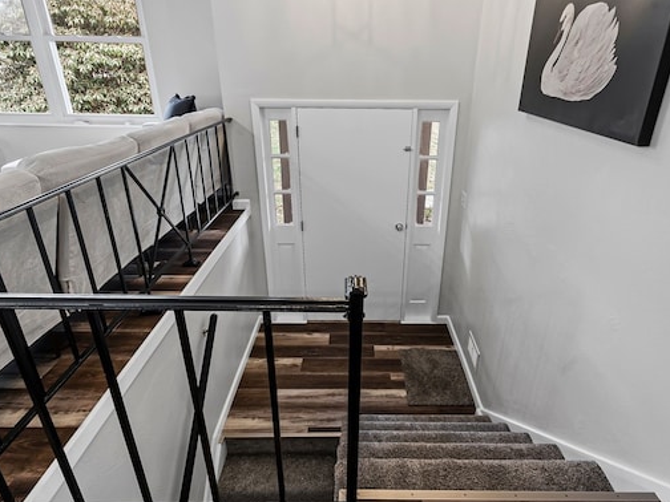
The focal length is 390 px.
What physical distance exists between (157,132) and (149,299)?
1.72 metres

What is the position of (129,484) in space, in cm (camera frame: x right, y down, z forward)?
(-85, 97, 171)

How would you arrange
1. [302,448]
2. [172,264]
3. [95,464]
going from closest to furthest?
[95,464]
[172,264]
[302,448]

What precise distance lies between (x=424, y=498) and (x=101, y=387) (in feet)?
4.17

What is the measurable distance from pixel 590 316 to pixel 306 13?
9.13ft

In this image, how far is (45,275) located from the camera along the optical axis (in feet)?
5.25

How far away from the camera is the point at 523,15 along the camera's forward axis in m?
2.11

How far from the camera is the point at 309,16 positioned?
2.92m

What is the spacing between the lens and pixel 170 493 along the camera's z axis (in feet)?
7.21

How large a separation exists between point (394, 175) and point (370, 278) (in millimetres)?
1033

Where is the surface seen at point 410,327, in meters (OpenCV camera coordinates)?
(0.77, 0.77, 3.97)

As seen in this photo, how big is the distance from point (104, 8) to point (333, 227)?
123 inches

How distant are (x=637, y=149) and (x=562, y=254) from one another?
0.58 m

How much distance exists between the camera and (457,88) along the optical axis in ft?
10.1

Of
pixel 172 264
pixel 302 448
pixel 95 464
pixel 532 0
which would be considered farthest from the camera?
pixel 302 448

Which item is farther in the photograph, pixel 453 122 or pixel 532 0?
pixel 453 122

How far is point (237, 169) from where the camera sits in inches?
138

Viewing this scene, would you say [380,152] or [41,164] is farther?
[380,152]

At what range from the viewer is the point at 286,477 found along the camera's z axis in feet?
9.38

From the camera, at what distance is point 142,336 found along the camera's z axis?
189 centimetres

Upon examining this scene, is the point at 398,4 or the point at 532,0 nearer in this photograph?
the point at 532,0

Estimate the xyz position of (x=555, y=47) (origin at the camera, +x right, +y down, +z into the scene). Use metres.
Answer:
(0.97, -0.90, 1.64)

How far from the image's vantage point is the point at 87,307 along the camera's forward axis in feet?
2.95
